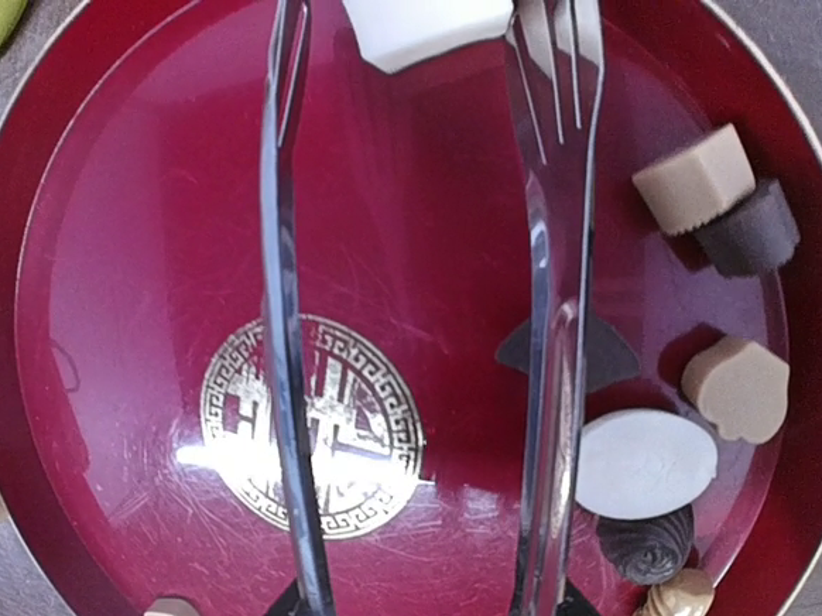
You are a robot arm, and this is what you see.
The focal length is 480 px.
Operator: Suppose the frame gets spun around a half turn. Would the dark brown chocolate near x=749, y=240 then be to the left or right of the white chocolate near x=401, y=34?
Robot: Left.
Operator: Numbering the items starting from the image's left edge, which gets number 1, the dark brown chocolate near x=749, y=240 or the white chocolate near x=401, y=34?
Robot: The white chocolate.
Operator: Where, right or left, would the red plate near x=115, y=267 be in a top-bottom flipped copy of the picture?
Robot: Left.
Operator: Where, right or left, would the red plate near x=115, y=267 be in a left-right mirrored copy of the picture?
Robot: Right.
